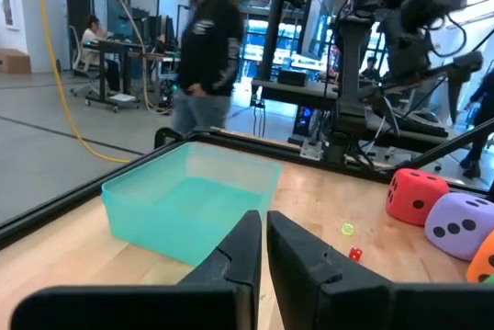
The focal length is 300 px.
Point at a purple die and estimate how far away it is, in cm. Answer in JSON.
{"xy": [465, 216], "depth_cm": 42.4}
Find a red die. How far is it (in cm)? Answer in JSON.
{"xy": [417, 187], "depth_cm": 50.2}
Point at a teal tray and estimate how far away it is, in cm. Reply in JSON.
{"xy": [178, 201], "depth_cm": 48.6}
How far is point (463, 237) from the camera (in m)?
0.43
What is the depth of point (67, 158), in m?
2.72
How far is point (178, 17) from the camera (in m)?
5.12
